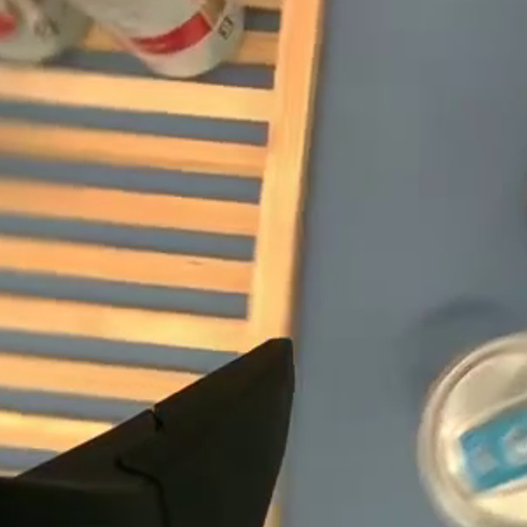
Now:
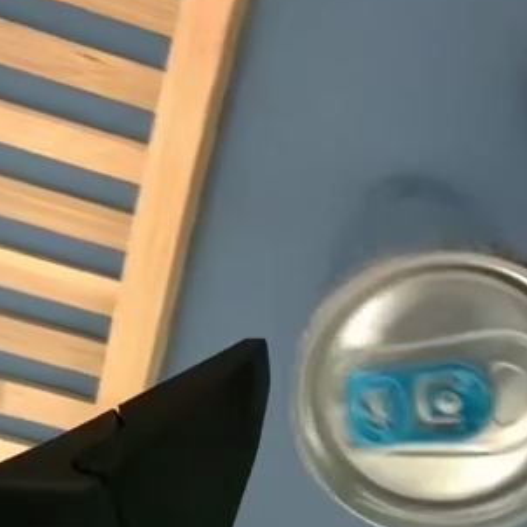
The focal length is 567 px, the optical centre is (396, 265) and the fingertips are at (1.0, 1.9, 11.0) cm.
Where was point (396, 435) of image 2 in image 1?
[502, 476]
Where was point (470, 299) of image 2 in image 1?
[523, 368]
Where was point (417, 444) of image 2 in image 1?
[518, 479]
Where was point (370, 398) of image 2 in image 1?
[477, 453]
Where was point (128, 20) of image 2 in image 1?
[221, 231]
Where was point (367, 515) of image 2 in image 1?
out of view
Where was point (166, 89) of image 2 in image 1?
[256, 275]
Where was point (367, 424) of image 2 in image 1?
[480, 473]
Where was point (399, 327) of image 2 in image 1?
[483, 397]
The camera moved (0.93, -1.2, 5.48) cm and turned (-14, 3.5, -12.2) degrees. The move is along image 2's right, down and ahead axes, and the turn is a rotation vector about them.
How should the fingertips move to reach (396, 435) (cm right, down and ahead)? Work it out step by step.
In image 1: (502, 476)
Lens distortion: small
Corrected for the turn = (502, 476) rotated by (14, -3.5, 12.2) degrees = (432, 341)
Parallax in y = 341 − 435 = -94 px
Pixels from centre = 341 − 265 = 76 px
Depth = (focal length × move down − pixels from centre × move ahead) / parallax = (567 × (-1.2) − 76 × 5.48) / (-94) = (-680.4 − 416.48) / (-94) = -1096.88 / (-94) = 11.7 cm
Right of the camera = (x − centre x) × depth / focal length = (396 − 396) × 11.7 / 567 = 0.0 cm
Down from the camera = (y − centre y) × depth / focal length = (435 − 265) × 11.7 / 567 = 3.5 cm
Offset = (right, down, depth) − fingertips = (0.0, 3.5, 11.7) − (1.0, 1.9, 11.0) = (-1.0, 1.6, 0.7) cm
Between the fingers? maybe
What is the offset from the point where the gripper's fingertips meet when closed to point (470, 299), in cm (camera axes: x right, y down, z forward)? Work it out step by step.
In image 1: (523, 368)
Lens distortion: small
Corrected for the turn = (523, 368) rotated by (14, -3.5, 12.2) degrees = (476, 249)
Parallax in y = 249 − 299 = -50 px
Pixels from centre = 249 − 265 = -16 px
Depth = (focal length × move down − pixels from centre × move ahead) / parallax = (567 × (-1.2) − (-16) × 5.48) / (-50) = (-680.4 − (-87.68)) / (-50) = -592.72 / (-50) = 11.9 cm
Right of the camera = (x − centre x) × depth / focal length = (470 − 396) × 11.9 / 567 = 1.6 cm
Down from the camera = (y − centre y) × depth / focal length = (299 − 265) × 11.9 / 567 = 0.7 cm
Offset = (right, down, depth) − fingertips = (1.6, 0.7, 11.9) − (1.0, 1.9, 11.0) = (0.6, -1.2, 0.9) cm
Between the fingers? maybe
